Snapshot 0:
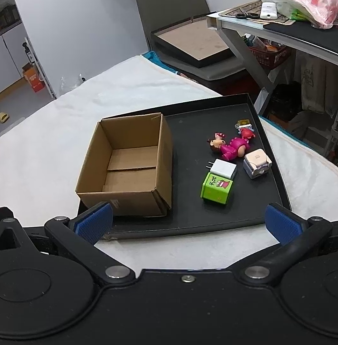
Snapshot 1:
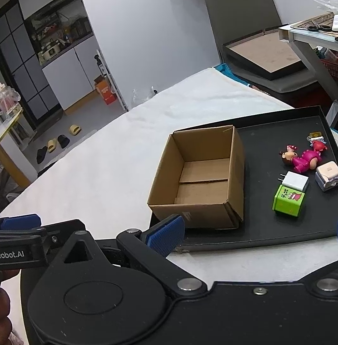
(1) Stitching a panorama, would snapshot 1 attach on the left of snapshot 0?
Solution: yes
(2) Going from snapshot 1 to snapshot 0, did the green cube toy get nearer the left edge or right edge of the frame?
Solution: left edge
